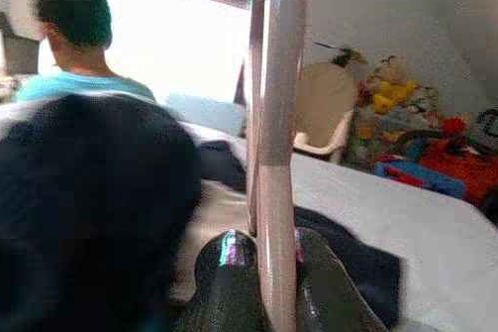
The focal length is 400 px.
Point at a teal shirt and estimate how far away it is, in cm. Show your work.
Pixel: (66, 83)
Opposite edges: (23, 87), (144, 85)
Span in the image = √((144 − 23)² + (87 − 85)²) = 121 px
Physical span ≈ 26.6 cm
Distance from the camera = focal length × physical span ÷ span in the image = 400 × 26.6 ÷ 121 = 87.9 cm
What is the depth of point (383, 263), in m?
0.291
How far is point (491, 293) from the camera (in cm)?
38.9
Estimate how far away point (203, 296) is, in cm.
6.8
